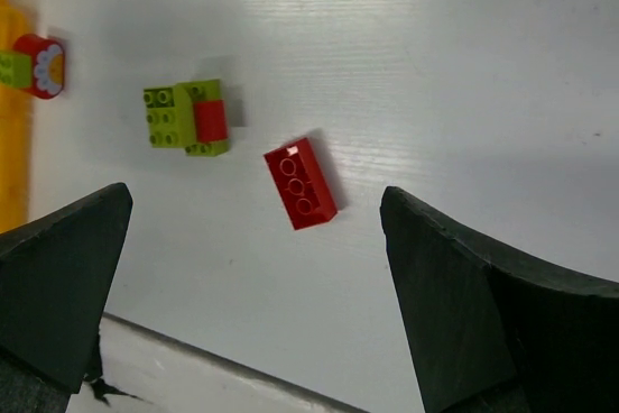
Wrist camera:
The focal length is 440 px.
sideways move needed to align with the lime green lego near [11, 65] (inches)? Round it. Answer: 10 left
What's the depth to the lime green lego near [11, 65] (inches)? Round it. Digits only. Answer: 16
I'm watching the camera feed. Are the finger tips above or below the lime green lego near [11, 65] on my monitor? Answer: below
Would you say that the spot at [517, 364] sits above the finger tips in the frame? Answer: no
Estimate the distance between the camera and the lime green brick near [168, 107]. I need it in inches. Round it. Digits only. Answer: 13
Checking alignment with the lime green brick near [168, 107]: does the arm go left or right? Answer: left
